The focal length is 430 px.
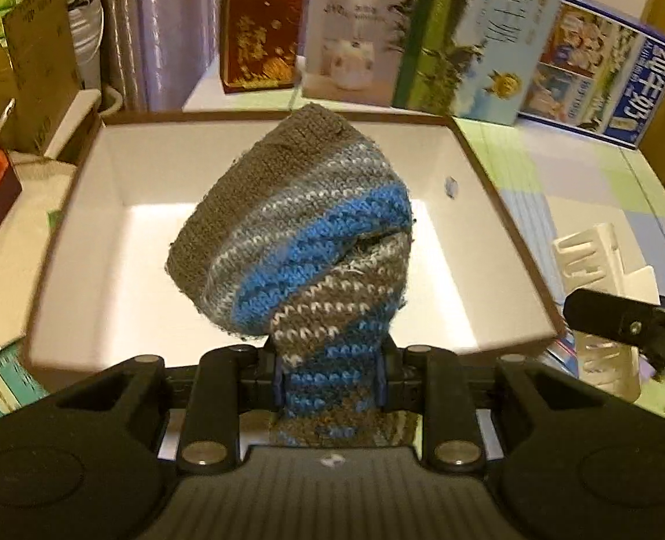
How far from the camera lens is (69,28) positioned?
95.6cm

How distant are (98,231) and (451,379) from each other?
339mm

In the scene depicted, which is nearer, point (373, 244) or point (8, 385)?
point (373, 244)

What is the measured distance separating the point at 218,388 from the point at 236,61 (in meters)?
0.55

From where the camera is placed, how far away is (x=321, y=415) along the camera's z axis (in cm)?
11.2

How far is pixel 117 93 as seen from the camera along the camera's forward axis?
141.1 centimetres

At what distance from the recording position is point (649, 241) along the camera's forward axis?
0.49 metres

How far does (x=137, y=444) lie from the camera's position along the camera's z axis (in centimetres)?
6.1

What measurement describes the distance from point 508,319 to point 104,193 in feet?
1.20

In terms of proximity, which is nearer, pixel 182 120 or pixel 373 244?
pixel 373 244

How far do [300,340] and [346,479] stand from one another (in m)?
0.05

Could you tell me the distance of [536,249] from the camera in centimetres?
45.8

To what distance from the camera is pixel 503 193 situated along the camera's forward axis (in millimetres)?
512

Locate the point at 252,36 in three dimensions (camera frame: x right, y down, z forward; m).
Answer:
(-0.107, -0.308, 0.506)

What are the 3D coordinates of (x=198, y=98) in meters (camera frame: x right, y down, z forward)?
(-0.189, -0.237, 0.552)

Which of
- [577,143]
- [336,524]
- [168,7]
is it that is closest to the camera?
[336,524]

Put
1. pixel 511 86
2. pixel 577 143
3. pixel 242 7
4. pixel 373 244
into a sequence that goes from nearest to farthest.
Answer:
pixel 373 244, pixel 242 7, pixel 511 86, pixel 577 143

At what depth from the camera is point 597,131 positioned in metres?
0.63

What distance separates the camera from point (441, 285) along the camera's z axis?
1.350 ft

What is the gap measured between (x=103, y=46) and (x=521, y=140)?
4.761 ft

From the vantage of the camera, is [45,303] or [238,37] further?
[238,37]

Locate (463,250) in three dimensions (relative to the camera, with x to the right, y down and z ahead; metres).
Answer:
(0.123, -0.017, 0.394)

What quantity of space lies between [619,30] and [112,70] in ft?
5.31
